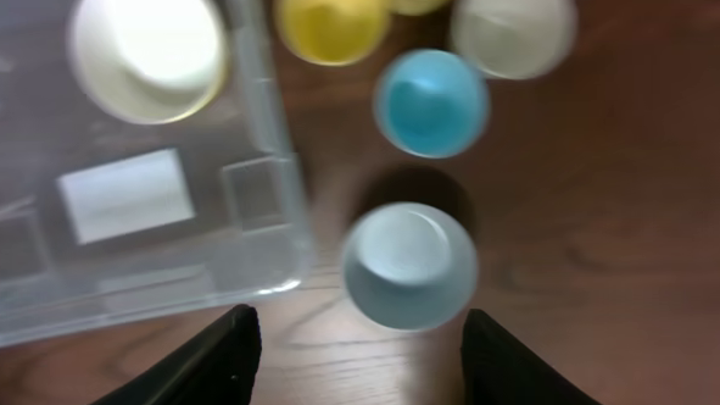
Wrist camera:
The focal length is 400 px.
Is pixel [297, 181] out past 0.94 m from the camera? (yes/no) no
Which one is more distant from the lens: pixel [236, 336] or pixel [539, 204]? pixel [539, 204]
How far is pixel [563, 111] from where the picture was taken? ~0.370 m
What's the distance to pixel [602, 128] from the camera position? ~0.372 m
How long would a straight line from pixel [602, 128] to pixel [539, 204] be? ~0.091 m
